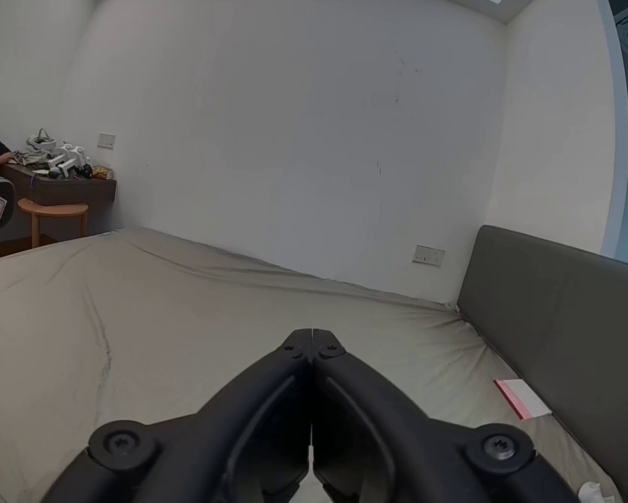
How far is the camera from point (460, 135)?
1.285 metres

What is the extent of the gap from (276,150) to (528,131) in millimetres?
1342

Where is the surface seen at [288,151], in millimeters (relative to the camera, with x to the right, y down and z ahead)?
(-139, -529, 1383)

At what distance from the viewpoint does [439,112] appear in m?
1.268

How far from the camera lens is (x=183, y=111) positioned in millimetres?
1368

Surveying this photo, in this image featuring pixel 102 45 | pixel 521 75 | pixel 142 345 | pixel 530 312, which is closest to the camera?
pixel 142 345

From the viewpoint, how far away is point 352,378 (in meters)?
0.078

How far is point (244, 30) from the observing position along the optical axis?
1231 millimetres

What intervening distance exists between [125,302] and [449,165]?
1606 mm

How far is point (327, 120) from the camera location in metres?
1.331

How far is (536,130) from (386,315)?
1.153 meters

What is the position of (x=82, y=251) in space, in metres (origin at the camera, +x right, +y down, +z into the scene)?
(-1.033, 0.037, 0.950)

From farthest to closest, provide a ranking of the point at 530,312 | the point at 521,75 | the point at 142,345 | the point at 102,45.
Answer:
the point at 102,45 > the point at 521,75 > the point at 530,312 > the point at 142,345

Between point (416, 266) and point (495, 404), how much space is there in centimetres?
91.1

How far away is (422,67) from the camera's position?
1.216 meters

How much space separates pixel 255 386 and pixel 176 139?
1.706 m

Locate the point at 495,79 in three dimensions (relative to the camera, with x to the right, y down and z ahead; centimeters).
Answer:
(109.8, -98.9, 117.9)

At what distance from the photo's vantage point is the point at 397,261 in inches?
57.70

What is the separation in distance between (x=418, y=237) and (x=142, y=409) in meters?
1.406

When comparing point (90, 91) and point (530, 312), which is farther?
point (90, 91)

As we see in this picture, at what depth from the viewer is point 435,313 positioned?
132.4 centimetres

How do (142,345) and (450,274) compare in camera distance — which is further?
(450,274)

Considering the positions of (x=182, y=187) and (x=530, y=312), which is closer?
(x=530, y=312)
